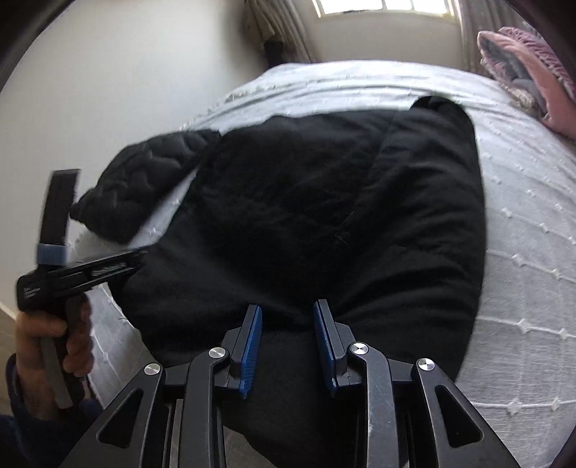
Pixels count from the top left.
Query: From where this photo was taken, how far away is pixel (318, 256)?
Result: 14.7cm
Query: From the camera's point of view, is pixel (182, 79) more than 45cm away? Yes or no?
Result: yes
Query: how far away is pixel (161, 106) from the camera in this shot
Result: 92.1cm
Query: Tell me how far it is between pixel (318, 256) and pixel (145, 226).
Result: 31.6cm
